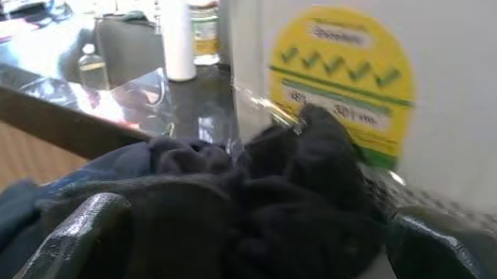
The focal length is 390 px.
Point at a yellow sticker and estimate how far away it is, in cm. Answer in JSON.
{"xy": [341, 81], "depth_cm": 20.1}
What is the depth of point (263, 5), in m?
0.215
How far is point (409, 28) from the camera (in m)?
0.163
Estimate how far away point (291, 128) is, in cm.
22.6
